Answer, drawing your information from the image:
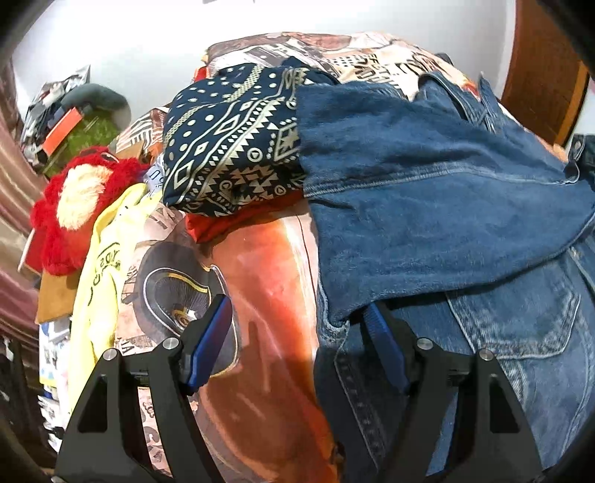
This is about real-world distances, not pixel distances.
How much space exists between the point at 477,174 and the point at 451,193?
1.78 inches

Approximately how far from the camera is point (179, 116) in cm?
19.0

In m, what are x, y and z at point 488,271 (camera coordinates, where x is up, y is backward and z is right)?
(-0.018, -0.098, 0.110)

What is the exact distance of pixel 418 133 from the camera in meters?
0.149

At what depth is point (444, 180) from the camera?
0.465 feet

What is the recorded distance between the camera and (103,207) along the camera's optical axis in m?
0.288

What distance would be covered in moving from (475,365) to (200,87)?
0.367 meters

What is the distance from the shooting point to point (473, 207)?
0.126 metres

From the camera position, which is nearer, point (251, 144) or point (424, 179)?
point (424, 179)

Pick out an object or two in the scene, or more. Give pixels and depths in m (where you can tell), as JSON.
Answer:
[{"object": "red garment", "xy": [227, 223], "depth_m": 0.242}, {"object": "yellow shirt", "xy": [100, 268]}, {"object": "blue denim jacket", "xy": [439, 208], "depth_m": 0.131}, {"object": "red plush toy", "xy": [74, 204]}, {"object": "navy patterned cloth", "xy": [231, 145], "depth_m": 0.165}, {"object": "wooden door", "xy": [539, 67]}]

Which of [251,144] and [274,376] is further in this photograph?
[251,144]

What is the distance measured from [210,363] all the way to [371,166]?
0.153m

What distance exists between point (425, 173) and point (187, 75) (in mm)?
1429

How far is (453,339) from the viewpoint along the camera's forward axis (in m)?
0.090

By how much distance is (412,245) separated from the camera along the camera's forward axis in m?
0.122

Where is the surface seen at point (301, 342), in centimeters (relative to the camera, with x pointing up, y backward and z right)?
(-7.4, -15.4, 0.2)

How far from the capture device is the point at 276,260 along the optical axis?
0.667 feet

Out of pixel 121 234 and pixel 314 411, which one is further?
pixel 121 234
